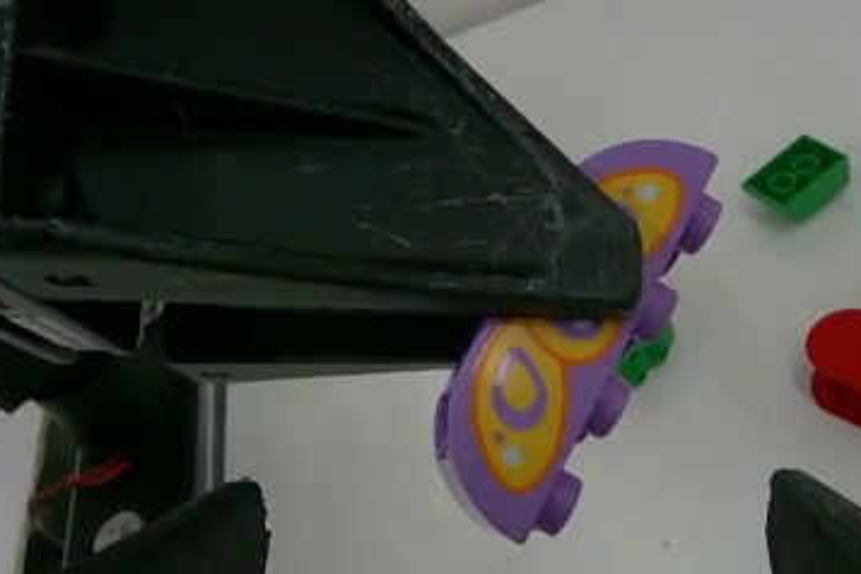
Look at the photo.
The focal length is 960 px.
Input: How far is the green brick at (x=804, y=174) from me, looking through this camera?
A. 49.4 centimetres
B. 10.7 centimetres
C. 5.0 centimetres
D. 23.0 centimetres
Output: A.
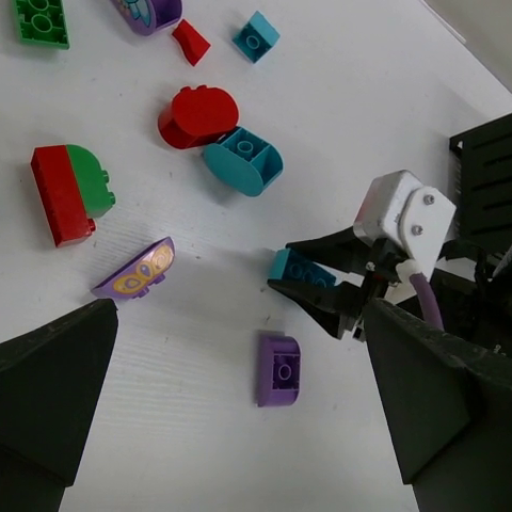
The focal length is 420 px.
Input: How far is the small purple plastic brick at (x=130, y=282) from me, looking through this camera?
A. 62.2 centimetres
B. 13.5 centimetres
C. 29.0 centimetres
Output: C.
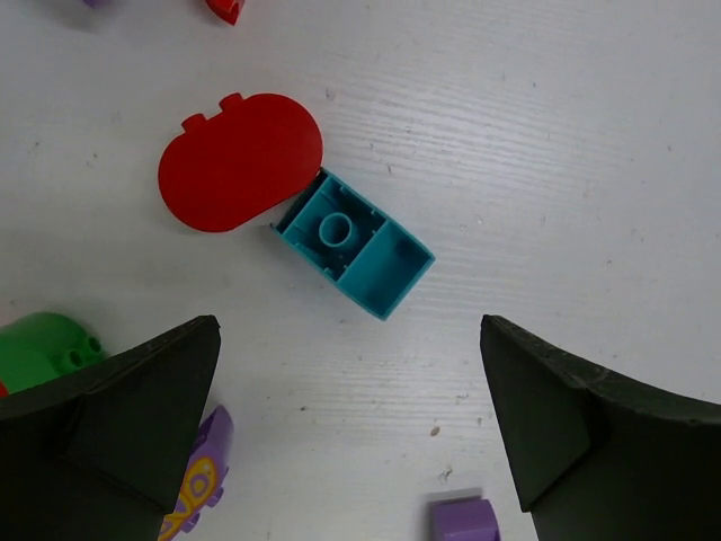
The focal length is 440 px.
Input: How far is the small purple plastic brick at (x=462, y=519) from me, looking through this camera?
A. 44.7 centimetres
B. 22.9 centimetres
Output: B.
